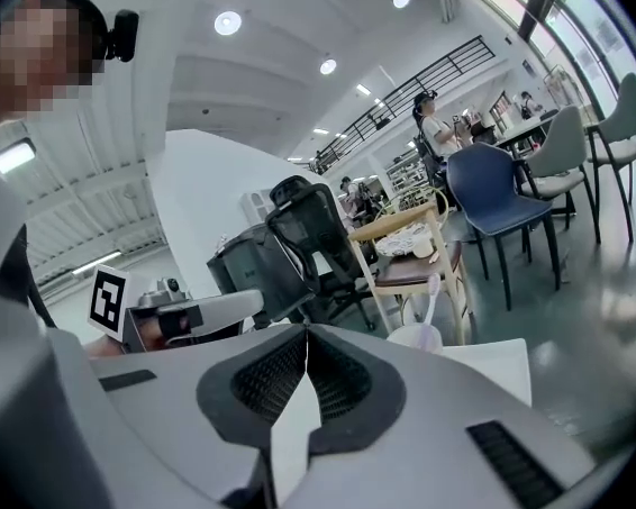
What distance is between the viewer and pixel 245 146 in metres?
3.034

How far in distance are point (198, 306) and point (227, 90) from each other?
6.093 meters

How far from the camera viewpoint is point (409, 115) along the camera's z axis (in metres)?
3.688

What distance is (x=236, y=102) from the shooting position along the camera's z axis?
145.78 inches

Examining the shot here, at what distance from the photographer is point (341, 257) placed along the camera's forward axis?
1120mm

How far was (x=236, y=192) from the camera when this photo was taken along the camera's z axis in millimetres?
2680

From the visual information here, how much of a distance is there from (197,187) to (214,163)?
2.054ft

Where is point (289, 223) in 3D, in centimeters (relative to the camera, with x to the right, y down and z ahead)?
(-18.8, -20.7, 109.2)

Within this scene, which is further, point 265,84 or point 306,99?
point 306,99

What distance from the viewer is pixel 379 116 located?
4.394 m

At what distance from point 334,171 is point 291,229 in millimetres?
5663

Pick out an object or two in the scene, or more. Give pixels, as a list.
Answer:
- toothbrush (433, 298)

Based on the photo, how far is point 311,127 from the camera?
5245 mm

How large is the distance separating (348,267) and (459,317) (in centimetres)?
67.1

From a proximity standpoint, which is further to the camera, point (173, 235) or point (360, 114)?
point (360, 114)

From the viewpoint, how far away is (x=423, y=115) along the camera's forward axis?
1.225 metres

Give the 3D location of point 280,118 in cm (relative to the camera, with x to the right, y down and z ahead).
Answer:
(-133.2, -496.3, 502.1)

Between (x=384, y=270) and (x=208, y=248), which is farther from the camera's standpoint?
(x=208, y=248)
